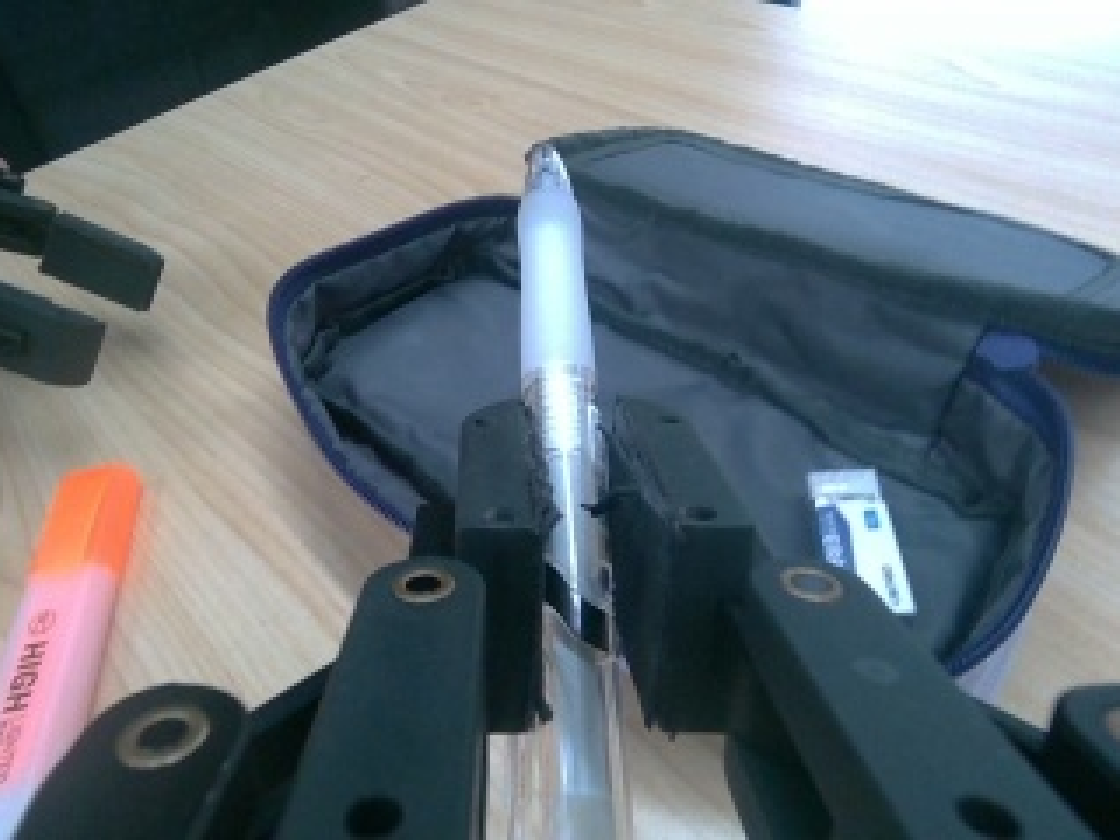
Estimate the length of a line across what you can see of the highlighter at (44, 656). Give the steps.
Physical size ≈ 2.4 cm
Endpoints: (10, 644), (99, 675)
Size in pixels = √((99 − 10)² + (675 − 644)²) = 94 px
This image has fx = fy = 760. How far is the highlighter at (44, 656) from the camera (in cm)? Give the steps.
Depth = focal length × physical size / size in pixels = 760 × 2.4 / 94 = 19.4 cm
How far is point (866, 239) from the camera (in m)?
0.230
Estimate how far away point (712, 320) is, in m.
0.254
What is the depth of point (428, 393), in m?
0.248
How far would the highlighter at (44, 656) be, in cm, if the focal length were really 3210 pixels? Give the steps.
Depth = focal length × physical size / size in pixels = 3210 × 2.4 / 94 = 82.0 cm
